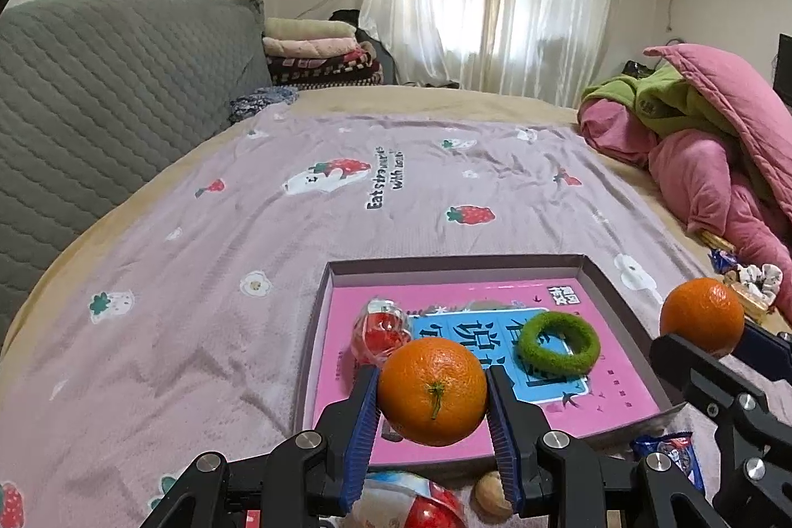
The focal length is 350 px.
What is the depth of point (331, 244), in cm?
42.3
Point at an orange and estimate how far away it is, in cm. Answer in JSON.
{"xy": [430, 389], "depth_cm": 10.1}
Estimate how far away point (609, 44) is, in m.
2.231
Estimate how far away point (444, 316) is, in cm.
33.9
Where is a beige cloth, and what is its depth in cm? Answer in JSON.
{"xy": [285, 29], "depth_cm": 130.5}
